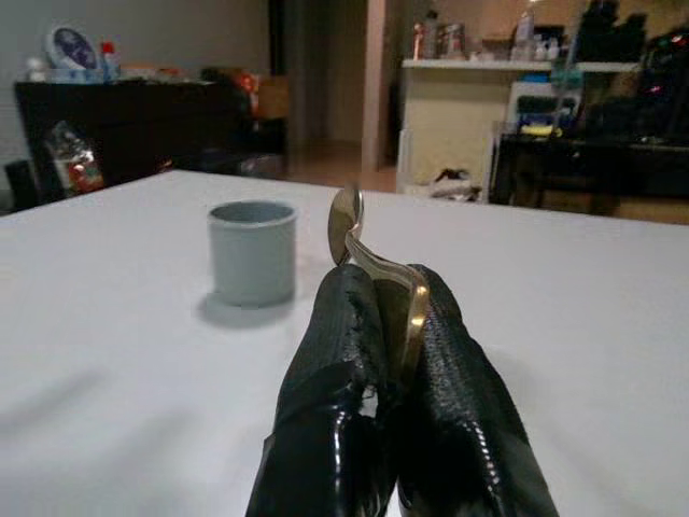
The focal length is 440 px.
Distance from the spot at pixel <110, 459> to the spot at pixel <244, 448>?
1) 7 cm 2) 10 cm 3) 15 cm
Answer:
1
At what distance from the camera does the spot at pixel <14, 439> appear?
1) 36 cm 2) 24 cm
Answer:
2
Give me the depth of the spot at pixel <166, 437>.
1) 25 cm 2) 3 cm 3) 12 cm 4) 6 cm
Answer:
1
